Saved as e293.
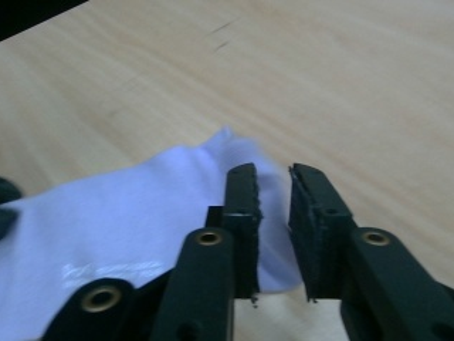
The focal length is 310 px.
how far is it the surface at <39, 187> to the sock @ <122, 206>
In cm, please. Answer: 5.9 centimeters
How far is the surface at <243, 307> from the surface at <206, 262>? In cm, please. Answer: 7.8 centimeters
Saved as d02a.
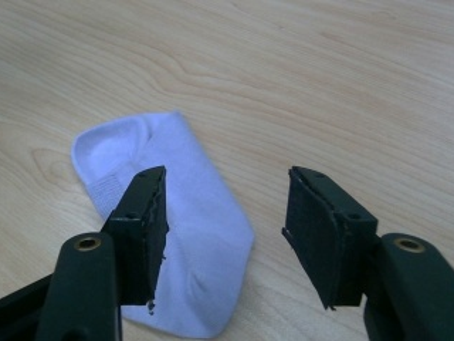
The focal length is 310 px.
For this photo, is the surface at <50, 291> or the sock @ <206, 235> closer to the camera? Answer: the surface at <50, 291>
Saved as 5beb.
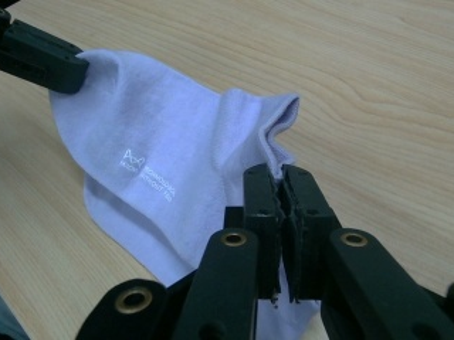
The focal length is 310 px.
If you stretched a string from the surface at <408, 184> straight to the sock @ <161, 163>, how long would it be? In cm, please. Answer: 14.6 centimeters
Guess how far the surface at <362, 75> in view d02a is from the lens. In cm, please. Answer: 24.5 centimeters
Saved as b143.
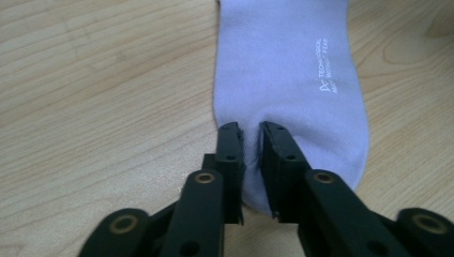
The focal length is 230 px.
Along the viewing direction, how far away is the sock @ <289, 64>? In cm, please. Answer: 11.8 centimeters
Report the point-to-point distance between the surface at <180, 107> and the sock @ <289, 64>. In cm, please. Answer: 6.0 centimeters
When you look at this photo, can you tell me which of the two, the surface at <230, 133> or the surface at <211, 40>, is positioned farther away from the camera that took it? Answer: the surface at <211, 40>
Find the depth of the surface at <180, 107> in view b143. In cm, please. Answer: 12.2 centimeters
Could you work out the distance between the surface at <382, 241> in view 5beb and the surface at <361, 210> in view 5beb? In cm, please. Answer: 2.1 centimeters
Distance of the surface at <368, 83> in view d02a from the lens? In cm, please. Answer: 24.1 centimeters
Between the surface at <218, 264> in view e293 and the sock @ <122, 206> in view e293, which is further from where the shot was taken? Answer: the sock @ <122, 206> in view e293
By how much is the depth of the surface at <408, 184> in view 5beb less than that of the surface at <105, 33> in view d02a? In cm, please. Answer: 9.1 centimeters
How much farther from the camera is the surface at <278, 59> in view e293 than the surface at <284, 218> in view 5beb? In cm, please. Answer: 14.0 centimeters
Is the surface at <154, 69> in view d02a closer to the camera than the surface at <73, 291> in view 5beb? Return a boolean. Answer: false
